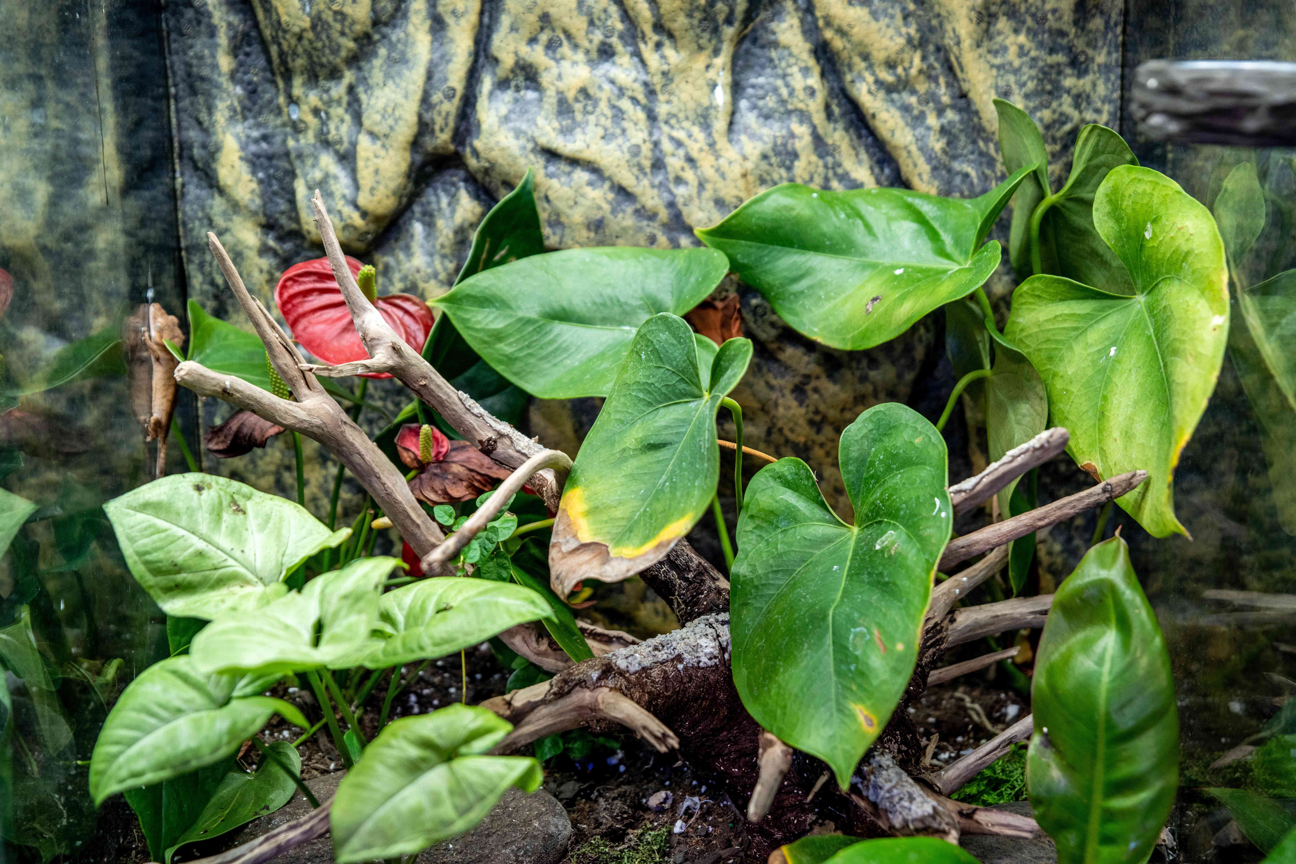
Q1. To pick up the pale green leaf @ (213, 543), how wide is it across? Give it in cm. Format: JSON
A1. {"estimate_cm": 6.1}

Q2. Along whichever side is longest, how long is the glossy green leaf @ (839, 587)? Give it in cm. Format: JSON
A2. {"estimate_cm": 15.2}

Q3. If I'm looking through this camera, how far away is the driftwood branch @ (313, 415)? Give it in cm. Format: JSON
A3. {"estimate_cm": 49.4}

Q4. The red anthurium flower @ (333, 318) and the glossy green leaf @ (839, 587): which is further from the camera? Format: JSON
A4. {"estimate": "red anthurium flower"}

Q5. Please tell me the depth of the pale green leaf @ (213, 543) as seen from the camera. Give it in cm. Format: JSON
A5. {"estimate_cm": 44.9}

